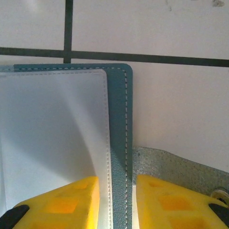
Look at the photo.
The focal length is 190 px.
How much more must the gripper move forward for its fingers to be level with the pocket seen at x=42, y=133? 11 mm.
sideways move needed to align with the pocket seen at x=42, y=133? Left: 37 mm.
